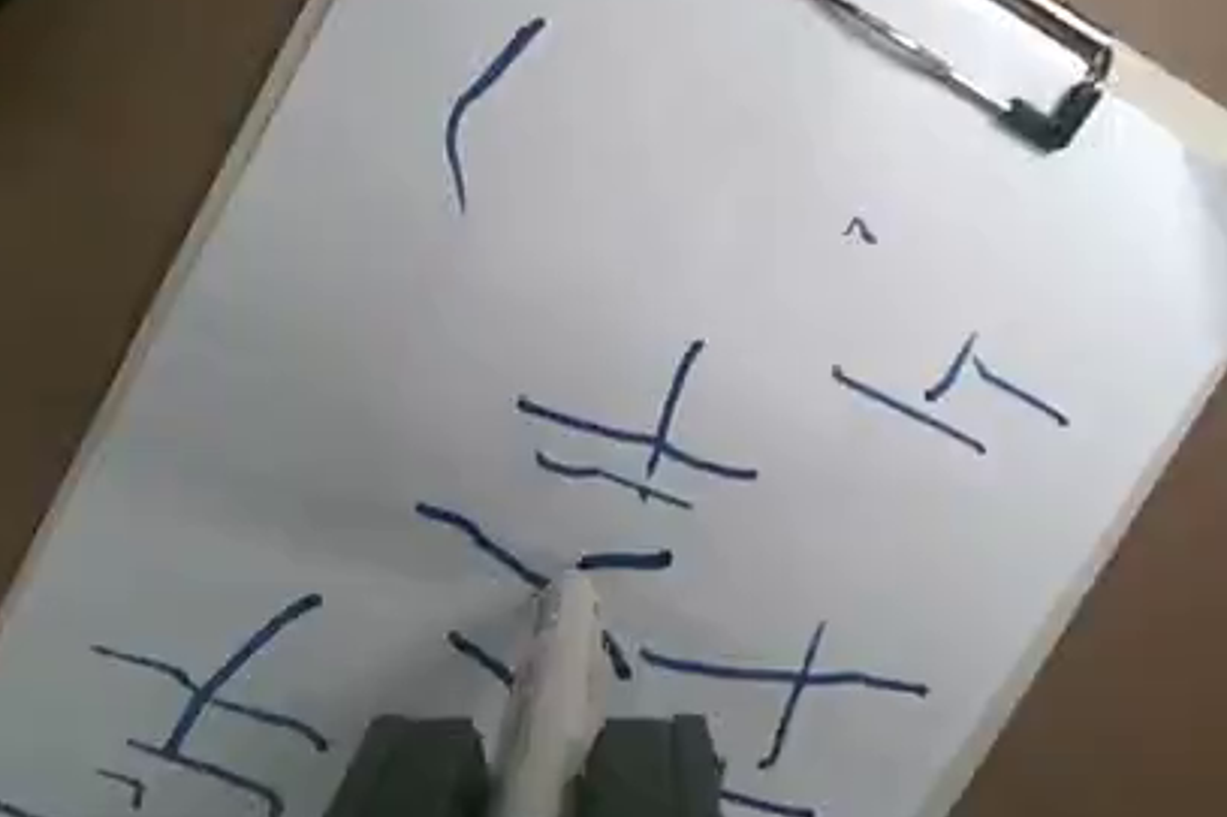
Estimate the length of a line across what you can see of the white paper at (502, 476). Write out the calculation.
True span ~ 21.7 cm
Edge pixels: (190, 278), (969, 773)
Span in the image = sqrt((969 - 190)**2 + (773 - 278)**2) = 923 px
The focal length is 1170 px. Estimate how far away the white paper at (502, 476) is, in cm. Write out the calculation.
Depth = focal length * true span / span in the image = 1170 * 21.7 / 923 = 27.5 cm
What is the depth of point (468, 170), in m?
0.254
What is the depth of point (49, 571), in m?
0.263
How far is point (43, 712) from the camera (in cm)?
26.8
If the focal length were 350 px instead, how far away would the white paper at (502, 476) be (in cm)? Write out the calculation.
Depth = focal length * true span / span in the image = 350 * 21.7 / 923 = 8.2 cm
